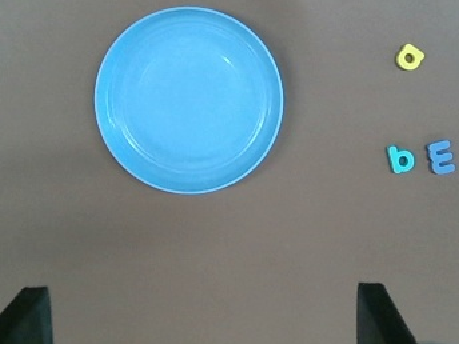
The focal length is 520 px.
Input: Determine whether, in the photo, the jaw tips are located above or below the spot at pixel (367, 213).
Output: Below
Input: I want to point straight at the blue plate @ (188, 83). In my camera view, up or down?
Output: Up
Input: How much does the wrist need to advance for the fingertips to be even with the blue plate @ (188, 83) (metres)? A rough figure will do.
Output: ~0.40 m
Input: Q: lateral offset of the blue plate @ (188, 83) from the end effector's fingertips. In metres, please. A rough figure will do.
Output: 0.04 m left
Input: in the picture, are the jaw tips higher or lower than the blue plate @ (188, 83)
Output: Lower
